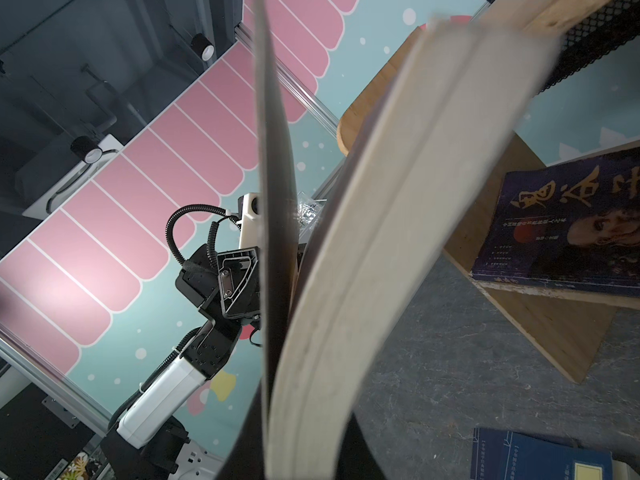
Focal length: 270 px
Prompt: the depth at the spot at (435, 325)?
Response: ~70.2 cm.

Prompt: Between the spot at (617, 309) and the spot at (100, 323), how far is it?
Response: ~106.7 cm.

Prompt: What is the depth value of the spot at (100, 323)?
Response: ~68.5 cm.

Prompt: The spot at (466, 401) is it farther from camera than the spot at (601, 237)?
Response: Yes.

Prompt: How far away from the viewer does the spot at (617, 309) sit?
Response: ~43.6 cm.

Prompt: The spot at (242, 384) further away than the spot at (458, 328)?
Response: Yes.

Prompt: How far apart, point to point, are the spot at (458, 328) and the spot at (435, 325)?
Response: ~6.6 cm.

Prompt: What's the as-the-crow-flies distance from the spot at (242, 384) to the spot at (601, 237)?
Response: ~80.3 cm.

